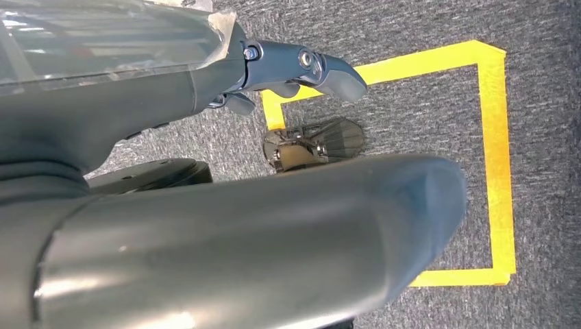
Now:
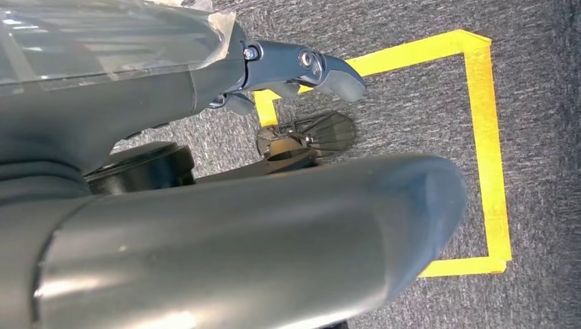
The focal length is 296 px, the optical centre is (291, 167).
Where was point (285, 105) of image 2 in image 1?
[293, 109]
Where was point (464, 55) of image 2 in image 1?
[478, 66]
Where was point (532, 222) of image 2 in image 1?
[538, 236]
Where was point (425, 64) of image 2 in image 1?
[437, 73]
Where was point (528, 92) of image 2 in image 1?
[541, 106]
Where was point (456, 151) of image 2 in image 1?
[465, 163]
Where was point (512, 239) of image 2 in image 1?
[517, 252]
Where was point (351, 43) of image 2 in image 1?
[363, 49]
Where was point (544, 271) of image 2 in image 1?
[548, 285]
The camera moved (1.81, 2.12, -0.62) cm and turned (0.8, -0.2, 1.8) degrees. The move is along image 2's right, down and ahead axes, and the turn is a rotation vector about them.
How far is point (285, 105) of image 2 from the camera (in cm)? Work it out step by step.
In image 1: (293, 109)
Lens distortion: small
Corrected for the turn = (293, 109) rotated by (-0.8, 0.2, -1.8) degrees = (292, 113)
Shift in y = 113 − 105 = 8 px, too small to triangulate
Depth ≈ 70.6 cm
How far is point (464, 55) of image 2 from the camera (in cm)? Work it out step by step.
In image 1: (478, 66)
Lens distortion: small
Corrected for the turn = (478, 66) rotated by (-0.8, 0.2, -1.8) degrees = (475, 65)
Shift in x = 475 − 464 = 11 px
Pixels from centre = 475 − 291 = 184 px
Depth = (focal length × move right − pixels from centre × move ahead) ÷ shift = (296 × 1.81 − 184 × (-0.62)) ÷ 11 = (535.76 − (-114.08)) ÷ 11 = 649.84 ÷ 11 = 59.1 cm
